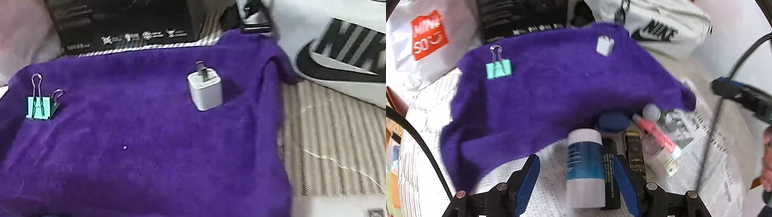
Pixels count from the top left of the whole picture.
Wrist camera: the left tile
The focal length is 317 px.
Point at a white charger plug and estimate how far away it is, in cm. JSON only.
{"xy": [205, 92], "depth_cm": 29.2}
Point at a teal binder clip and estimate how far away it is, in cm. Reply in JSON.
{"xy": [41, 107], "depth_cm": 32.5}
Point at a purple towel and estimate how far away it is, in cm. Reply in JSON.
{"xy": [142, 162], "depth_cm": 27.1}
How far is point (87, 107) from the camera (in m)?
0.334
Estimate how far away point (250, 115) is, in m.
0.294
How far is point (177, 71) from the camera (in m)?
0.335
